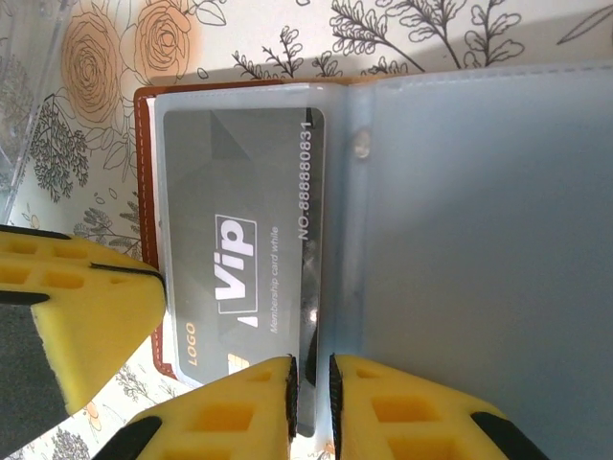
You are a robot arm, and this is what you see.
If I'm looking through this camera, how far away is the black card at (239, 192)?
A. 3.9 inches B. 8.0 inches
A

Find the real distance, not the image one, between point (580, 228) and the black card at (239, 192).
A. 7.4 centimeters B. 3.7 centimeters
A

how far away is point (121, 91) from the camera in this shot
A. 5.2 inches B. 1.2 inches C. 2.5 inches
A

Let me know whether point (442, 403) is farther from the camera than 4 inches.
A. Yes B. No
B

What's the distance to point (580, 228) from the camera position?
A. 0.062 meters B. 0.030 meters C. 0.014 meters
A

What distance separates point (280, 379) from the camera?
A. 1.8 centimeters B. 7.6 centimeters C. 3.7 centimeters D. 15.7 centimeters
B

